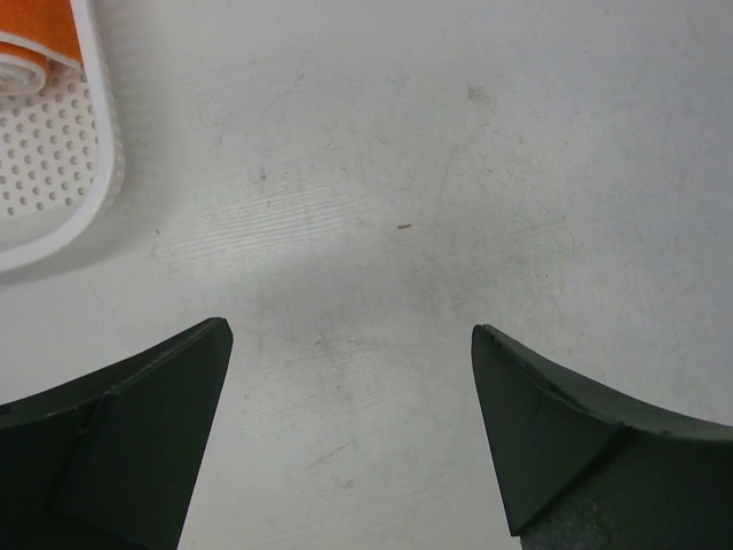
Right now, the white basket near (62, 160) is 32 centimetres from the gripper tips.
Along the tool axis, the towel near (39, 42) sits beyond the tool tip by 21 centimetres.
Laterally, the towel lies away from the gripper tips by 21 centimetres to the left.
